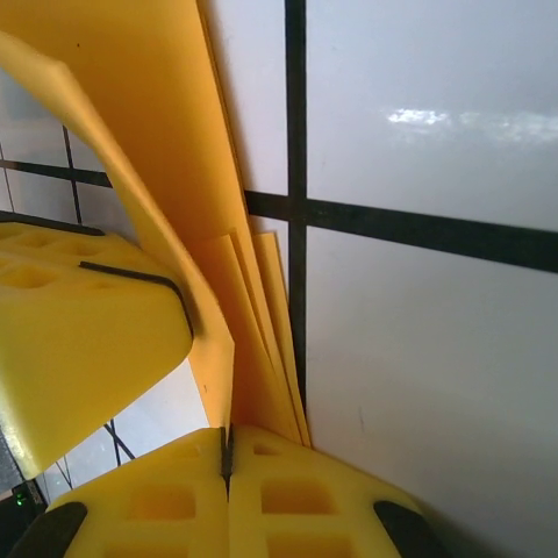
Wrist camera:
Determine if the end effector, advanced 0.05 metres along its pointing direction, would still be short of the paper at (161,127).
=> no
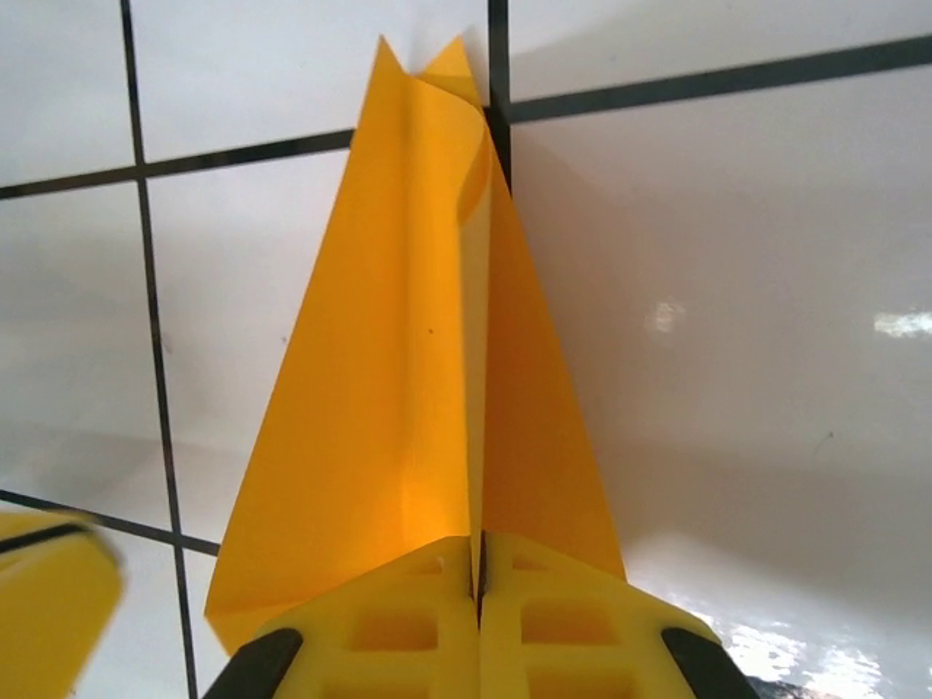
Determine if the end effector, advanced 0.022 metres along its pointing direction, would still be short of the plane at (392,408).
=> yes
